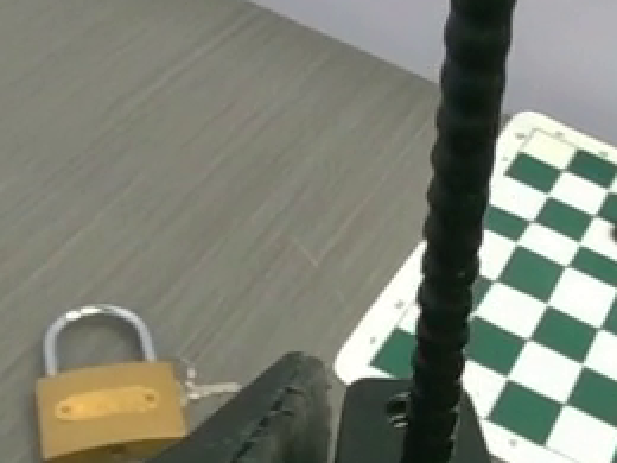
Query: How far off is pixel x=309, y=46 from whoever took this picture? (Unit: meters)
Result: The depth is 0.84m.
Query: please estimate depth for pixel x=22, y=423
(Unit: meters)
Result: The depth is 0.54m.
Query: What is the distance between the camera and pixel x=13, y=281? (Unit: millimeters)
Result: Roughly 613mm.
